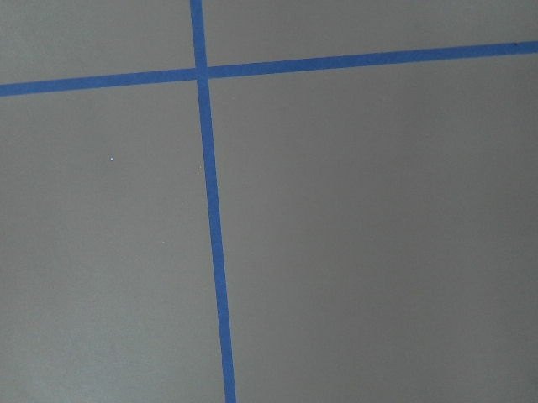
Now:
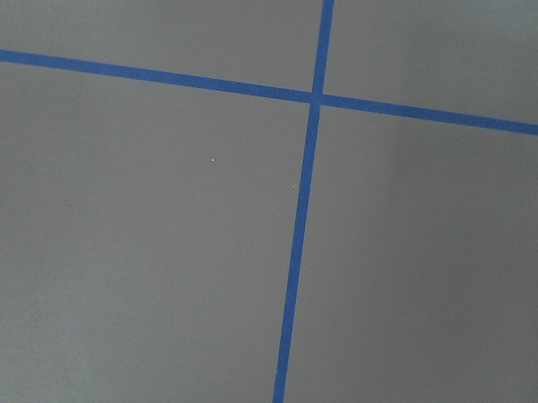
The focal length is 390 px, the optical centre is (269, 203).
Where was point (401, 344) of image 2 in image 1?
[345, 310]
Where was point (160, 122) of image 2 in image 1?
[53, 132]
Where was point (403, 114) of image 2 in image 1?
[297, 69]
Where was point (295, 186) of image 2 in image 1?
[200, 168]
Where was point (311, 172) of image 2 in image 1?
[213, 150]
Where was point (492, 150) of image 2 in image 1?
[404, 87]
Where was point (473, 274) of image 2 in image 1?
[409, 224]
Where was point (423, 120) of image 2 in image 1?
[320, 71]
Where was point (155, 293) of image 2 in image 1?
[86, 299]
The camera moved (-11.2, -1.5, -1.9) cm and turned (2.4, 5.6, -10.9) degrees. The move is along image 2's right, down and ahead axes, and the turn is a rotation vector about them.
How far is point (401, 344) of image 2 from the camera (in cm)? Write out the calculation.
In image 1: (345, 310)
Lens distortion: small
Corrected for the turn = (345, 310) rotated by (-2.4, -5.6, 10.9) degrees = (284, 335)
Parallax in x = 284 − 401 = -117 px
Pixels from centre = 284 − 269 = 15 px
Depth = (focal length × move right − pixels from centre × move ahead) ÷ parallax = (390 × (-11.2) − 15 × (-1.9)) ÷ (-117) = (-4368 − (-28.5)) ÷ (-117) = -4339.5 ÷ (-117) = 37.1 cm
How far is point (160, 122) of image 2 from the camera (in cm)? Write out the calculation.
In image 1: (53, 132)
Lens distortion: small
Corrected for the turn = (53, 132) rotated by (-2.4, -5.6, 10.9) degrees = (20, 100)
Parallax in x = 20 − 160 = -140 px
Pixels from centre = 20 − 269 = -249 px
Depth = (focal length × move right − pixels from centre × move ahead) ÷ parallax = (390 × (-11.2) − (-249) × (-1.9)) ÷ (-140) = (-4368 − 473.1) ÷ (-140) = -4841.1 ÷ (-140) = 34.6 cm
